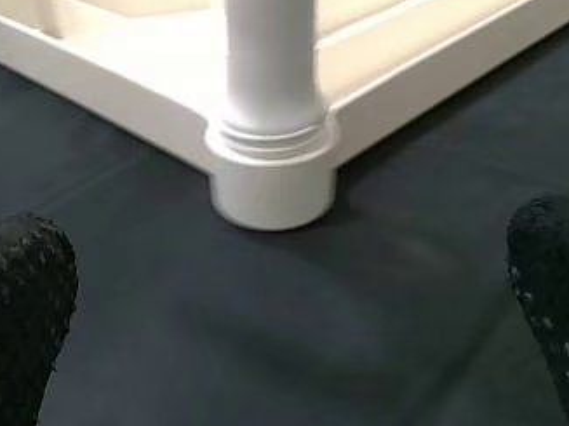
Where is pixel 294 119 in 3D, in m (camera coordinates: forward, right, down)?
(0.258, 0.004, -0.035)

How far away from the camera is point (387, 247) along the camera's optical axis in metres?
0.261

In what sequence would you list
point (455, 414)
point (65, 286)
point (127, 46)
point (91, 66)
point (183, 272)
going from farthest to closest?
point (127, 46) > point (91, 66) > point (183, 272) > point (455, 414) > point (65, 286)

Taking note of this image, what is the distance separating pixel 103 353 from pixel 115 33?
259 millimetres

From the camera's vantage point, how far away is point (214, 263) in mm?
254

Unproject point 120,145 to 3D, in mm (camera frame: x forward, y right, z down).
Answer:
(330, -78, -32)

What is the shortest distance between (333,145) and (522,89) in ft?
0.495

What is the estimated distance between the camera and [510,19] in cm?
37.8

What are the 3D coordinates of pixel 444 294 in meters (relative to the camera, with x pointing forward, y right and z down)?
(0.239, 0.053, 0.027)

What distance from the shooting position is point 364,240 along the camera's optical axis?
0.265 meters

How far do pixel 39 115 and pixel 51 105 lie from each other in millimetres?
12

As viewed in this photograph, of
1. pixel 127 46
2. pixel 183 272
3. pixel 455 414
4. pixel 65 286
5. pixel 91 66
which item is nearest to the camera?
pixel 65 286

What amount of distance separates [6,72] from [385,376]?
303mm

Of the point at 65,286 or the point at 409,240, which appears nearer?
the point at 65,286

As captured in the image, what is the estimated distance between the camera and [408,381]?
209 millimetres

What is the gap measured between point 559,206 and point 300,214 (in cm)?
17.9

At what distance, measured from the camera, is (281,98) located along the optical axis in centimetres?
25.5

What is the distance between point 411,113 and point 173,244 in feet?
0.454

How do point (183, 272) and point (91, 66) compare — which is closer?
point (183, 272)

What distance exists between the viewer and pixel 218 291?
242 mm

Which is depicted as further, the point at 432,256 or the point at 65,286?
the point at 432,256

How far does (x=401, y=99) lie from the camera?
32.5 cm

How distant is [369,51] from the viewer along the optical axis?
1.169 ft
